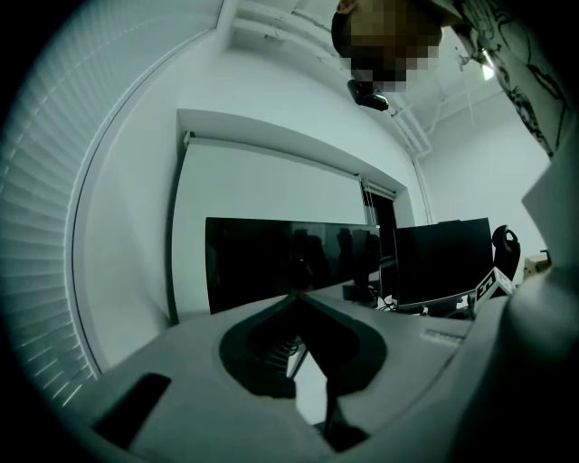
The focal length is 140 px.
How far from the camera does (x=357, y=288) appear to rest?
439mm

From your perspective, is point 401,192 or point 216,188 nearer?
point 216,188

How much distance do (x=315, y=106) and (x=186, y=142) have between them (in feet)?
2.929

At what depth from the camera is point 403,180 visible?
130.2cm

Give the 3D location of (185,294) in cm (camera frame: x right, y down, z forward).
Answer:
(-44.4, 27.3, 45.8)

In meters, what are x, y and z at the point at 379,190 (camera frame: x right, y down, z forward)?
(0.947, -0.425, 1.297)

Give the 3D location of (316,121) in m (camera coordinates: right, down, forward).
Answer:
(0.161, -0.711, 0.753)

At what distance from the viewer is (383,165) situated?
3.540 ft

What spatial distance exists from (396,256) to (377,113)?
2088 mm

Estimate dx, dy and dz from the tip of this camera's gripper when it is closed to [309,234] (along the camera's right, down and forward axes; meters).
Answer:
(0.041, -0.040, 0.256)

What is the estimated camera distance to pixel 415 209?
4.453 feet

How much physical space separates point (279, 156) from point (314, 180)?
10.56 inches

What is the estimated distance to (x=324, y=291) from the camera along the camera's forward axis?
37.6 centimetres

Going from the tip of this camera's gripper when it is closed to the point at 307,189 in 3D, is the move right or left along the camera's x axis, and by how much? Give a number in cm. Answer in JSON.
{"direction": "right", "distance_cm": 8.7}

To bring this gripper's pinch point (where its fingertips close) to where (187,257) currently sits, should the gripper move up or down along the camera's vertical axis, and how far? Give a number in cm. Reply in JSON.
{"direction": "down", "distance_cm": 6.3}

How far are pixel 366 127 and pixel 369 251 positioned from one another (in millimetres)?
1423

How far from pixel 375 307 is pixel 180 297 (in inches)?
32.91

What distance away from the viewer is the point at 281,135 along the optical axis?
26.42 inches

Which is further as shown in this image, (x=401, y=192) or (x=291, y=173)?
(x=401, y=192)

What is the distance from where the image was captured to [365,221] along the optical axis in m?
1.037

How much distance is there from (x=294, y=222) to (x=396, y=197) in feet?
5.858

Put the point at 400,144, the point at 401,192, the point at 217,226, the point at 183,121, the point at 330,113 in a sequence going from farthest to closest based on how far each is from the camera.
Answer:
the point at 400,144 > the point at 401,192 > the point at 330,113 > the point at 183,121 > the point at 217,226

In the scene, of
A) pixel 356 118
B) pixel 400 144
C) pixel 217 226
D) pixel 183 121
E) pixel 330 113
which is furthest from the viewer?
pixel 400 144

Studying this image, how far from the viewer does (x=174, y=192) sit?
575mm

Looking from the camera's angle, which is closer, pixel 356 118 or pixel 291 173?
pixel 291 173

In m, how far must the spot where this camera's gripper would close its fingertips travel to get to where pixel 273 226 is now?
0.228

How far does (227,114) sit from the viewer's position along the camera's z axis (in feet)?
1.625
